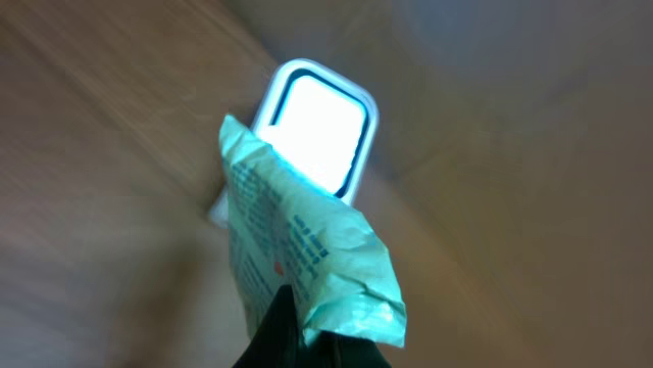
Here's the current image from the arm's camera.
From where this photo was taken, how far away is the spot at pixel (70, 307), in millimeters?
200 millimetres
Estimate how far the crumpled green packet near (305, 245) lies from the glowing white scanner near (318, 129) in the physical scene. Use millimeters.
164 millimetres
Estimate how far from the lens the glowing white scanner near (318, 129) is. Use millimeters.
239 millimetres
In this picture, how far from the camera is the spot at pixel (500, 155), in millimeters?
286 millimetres
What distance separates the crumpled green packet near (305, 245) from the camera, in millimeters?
84 millimetres
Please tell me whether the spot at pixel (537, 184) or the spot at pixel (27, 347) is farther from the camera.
the spot at pixel (537, 184)
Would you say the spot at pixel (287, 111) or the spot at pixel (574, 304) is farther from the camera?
the spot at pixel (574, 304)
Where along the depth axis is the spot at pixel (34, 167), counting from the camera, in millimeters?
215 millimetres
